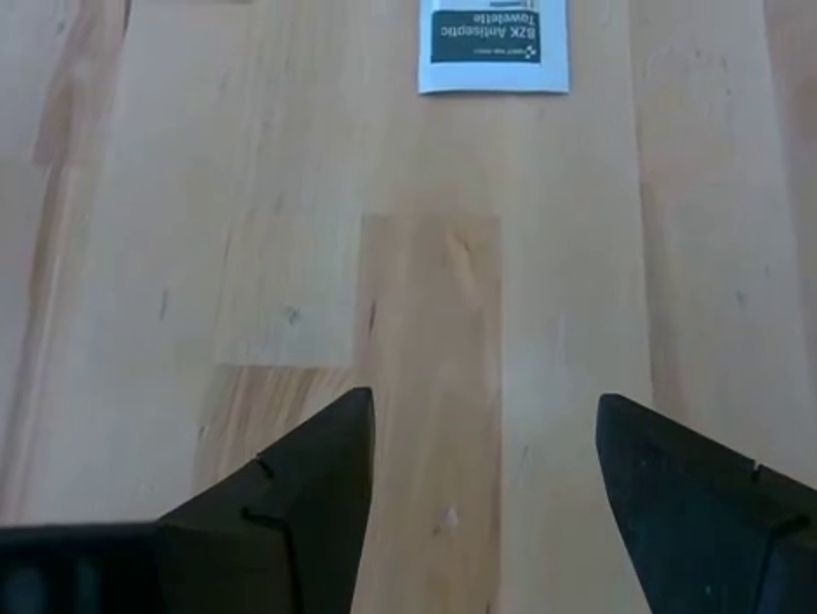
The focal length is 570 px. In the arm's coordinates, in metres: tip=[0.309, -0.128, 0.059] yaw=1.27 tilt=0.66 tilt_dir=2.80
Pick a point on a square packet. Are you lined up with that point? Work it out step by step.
Square packet: at (496, 42)
Spot straight below the gripper: (472, 442)
Offset right in the picture: about 0.010 m
Offset up in the picture: about 0.130 m
Picture right, in the arm's axes = (cos(yaw), sin(yaw)) = (cos(1.27), sin(1.27)) = (0.296, 0.955)
Picture up, in the arm's axes = (-sin(yaw), cos(yaw)) = (-0.955, 0.296)
Move = offset right * picture right + offset up * picture up = 0.010 * (0.296, 0.955) + 0.130 * (-0.955, 0.296) = (-0.121, 0.048) m
Goal = tip + move = (0.309, -0.128) + (-0.121, 0.048) = (0.188, -0.080) m
Length of the move = sqrt((-0.121)^2 + 0.048^2) = 0.130 m
Lined up (within 0.02 m)? 0.130 >= 0.02, so no
